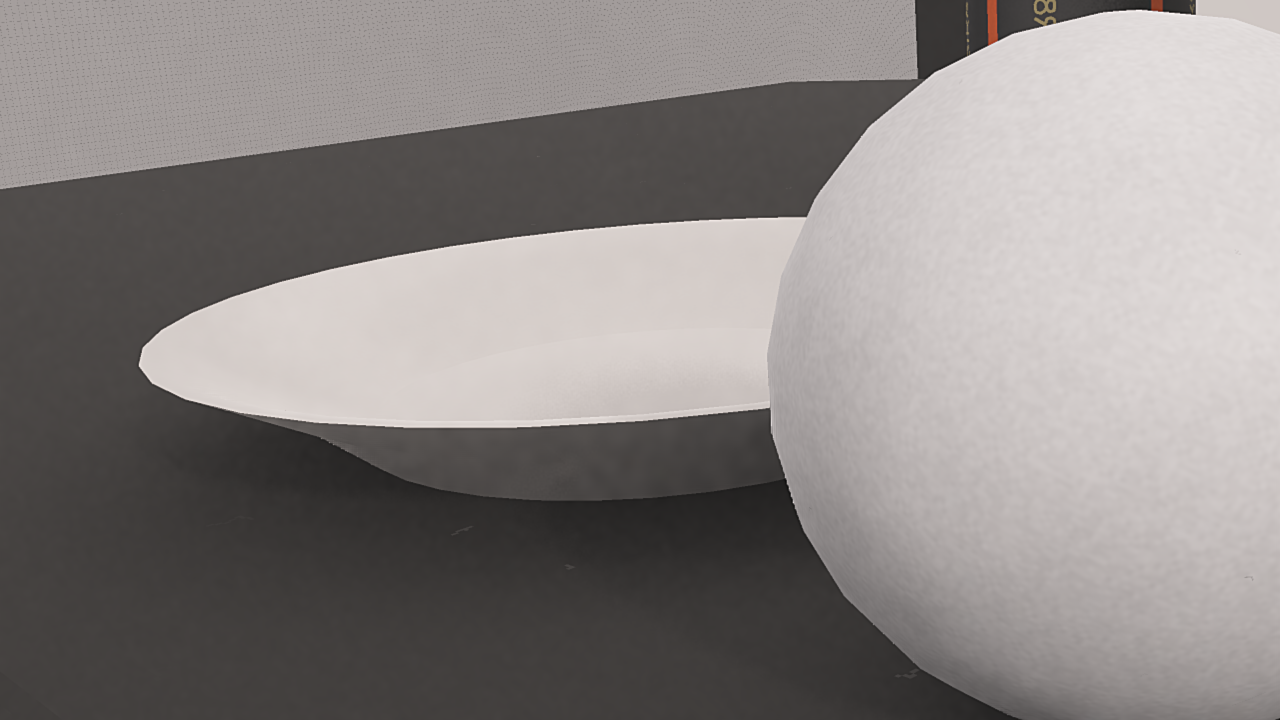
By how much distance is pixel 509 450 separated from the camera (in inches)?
8.14

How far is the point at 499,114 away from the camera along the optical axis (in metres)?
3.252

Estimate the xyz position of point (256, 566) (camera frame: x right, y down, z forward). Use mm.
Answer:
(-53, 28, 211)

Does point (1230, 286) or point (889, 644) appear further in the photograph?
point (889, 644)

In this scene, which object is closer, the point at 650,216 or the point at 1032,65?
the point at 1032,65

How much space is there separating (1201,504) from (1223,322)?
1.3 cm

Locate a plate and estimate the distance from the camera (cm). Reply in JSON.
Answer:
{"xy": [516, 360], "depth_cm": 30.5}

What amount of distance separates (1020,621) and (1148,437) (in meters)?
0.019

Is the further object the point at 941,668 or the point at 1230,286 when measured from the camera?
the point at 941,668

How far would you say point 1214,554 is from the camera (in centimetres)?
11.4

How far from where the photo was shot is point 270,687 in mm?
172

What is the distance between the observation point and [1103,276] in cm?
11.5

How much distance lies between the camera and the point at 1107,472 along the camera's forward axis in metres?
0.114

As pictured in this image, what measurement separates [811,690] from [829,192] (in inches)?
2.12

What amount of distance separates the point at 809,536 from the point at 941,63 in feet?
9.478

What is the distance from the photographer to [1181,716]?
0.127 m

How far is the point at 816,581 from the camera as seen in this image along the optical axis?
19.0cm

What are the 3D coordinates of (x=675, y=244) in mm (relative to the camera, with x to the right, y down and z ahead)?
(8, -26, 345)
